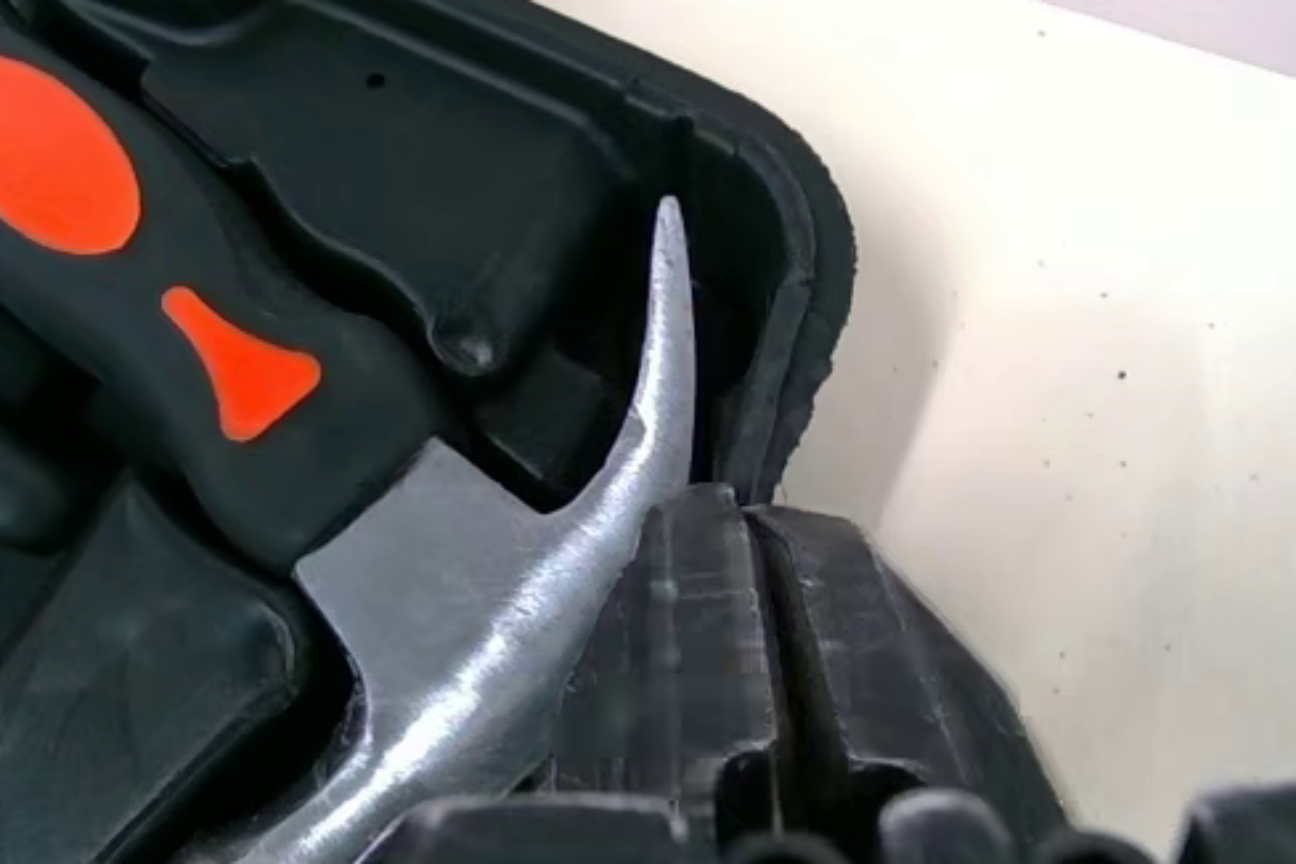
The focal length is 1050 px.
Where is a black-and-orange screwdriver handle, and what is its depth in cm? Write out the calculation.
Position in the image: (290, 409)
Edges: (17, 317), (186, 148)
Apparent size = √((186 − 17)² + (317 − 148)²) = 239 px
Actual size ≈ 3.0 cm
Distance from the camera = focal length × actual size ÷ apparent size = 1050 × 3.0 ÷ 239 = 13.2 cm
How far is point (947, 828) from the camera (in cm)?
6.0
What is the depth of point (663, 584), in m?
0.088
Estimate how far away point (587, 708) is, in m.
0.075
